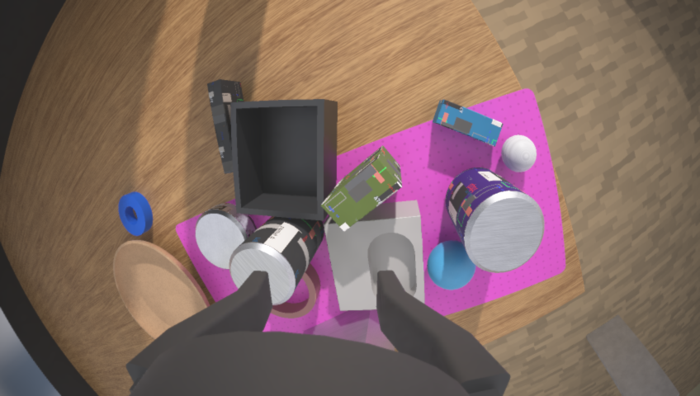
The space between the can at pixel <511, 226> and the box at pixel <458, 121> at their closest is 0.027 m.
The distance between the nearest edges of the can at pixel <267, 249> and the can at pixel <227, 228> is 0.023 m.
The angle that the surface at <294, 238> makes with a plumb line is 0 degrees.
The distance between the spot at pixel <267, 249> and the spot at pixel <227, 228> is 0.128 m.
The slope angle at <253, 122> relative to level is 90 degrees.
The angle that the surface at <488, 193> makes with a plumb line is 1 degree.
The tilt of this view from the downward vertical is 18 degrees.
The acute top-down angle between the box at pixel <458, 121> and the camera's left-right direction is 17 degrees.
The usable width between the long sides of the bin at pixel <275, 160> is 0.083 m.
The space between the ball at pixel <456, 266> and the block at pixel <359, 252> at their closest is 0.005 m.
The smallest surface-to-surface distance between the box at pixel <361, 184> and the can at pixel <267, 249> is 0.047 m.
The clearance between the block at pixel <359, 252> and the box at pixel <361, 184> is 0.007 m.
